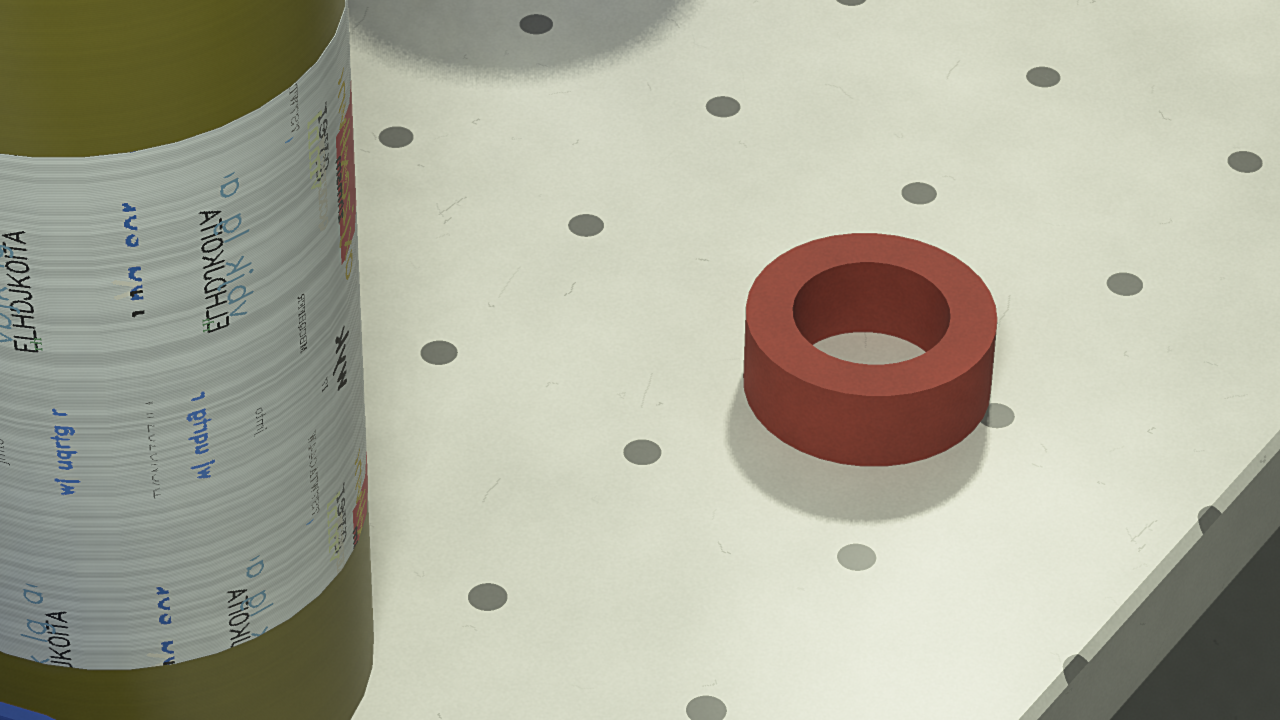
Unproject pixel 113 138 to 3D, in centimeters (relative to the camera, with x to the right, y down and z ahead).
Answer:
(-8.3, -3.5, 66.4)

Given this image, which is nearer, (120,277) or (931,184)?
(120,277)

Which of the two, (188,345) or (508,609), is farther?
(508,609)

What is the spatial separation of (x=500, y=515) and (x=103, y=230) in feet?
0.57

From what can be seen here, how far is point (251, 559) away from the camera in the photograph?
0.73 meters

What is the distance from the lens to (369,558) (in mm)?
785

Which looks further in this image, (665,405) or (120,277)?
(665,405)

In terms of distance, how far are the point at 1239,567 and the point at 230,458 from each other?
9.50 inches

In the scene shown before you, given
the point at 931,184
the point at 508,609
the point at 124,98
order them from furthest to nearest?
the point at 931,184
the point at 508,609
the point at 124,98

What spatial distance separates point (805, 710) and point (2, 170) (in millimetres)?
205

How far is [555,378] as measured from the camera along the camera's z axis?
0.86 meters

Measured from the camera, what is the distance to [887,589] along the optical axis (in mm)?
816

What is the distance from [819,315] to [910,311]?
0.02 metres

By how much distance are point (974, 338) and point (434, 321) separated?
0.376ft

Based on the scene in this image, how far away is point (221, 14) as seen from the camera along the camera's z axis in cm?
65.8

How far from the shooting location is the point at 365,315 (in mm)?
875

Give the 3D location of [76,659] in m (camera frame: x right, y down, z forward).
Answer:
(-0.099, 0.053, 0.739)

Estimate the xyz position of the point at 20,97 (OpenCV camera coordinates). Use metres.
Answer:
(-0.097, -0.041, 0.657)

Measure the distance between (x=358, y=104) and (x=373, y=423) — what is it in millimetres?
106

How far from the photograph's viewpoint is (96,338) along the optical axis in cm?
69.0

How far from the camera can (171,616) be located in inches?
28.90

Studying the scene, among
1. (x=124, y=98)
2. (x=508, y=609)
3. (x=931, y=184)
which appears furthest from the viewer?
(x=931, y=184)

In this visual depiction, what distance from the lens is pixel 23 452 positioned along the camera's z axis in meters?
0.71
